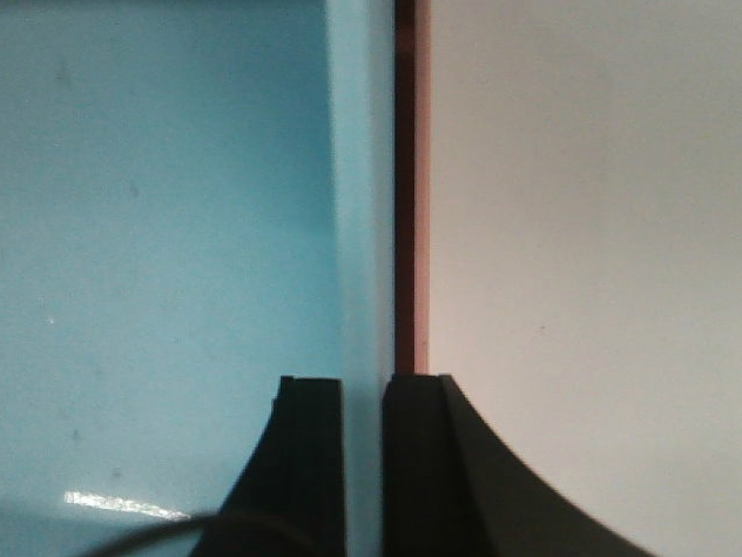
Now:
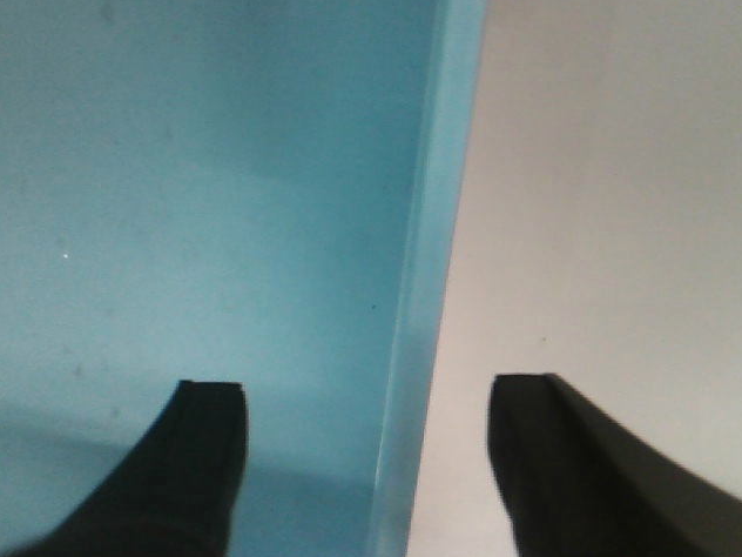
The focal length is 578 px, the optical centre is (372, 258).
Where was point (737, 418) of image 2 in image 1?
[730, 384]
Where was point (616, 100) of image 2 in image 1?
[584, 126]
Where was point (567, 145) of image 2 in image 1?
[548, 166]
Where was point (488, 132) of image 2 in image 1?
[482, 163]
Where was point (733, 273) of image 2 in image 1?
[705, 257]
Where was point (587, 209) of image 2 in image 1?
[572, 217]
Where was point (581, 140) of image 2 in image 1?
[559, 161]
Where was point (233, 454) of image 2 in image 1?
on the gripper
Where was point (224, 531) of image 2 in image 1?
on the gripper
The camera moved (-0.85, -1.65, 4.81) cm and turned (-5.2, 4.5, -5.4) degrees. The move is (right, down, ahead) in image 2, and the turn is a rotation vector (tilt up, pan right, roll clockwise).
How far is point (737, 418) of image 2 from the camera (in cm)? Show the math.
Same point in image 1: (730, 384)
Lens distortion: small
Corrected for the turn = (730, 384) rotated by (5.2, -4.5, 5.4) degrees = (655, 355)
Shift in x = 655 − 737 = -82 px
Pixels from centre = 655 − 372 = 283 px
Depth = (focal length × move right − pixels from centre × move ahead) / shift = (578 × (-0.85) − 283 × 4.81) / (-82) = (-491.3 − 1361.23) / (-82) = -1852.53 / (-82) = 22.6 cm
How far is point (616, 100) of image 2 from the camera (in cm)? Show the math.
Same point in image 1: (584, 126)
Lens distortion: small
Corrected for the turn = (584, 126) rotated by (5.2, -4.5, 5.4) degrees = (552, 92)
Shift in x = 552 − 616 = -64 px
Pixels from centre = 552 − 372 = 180 px
Depth = (focal length × move right − pixels from centre × move ahead) / shift = (578 × (-0.85) − 180 × 4.81) / (-64) = (-491.3 − 865.8) / (-64) = -1357.1 / (-64) = 21.2 cm
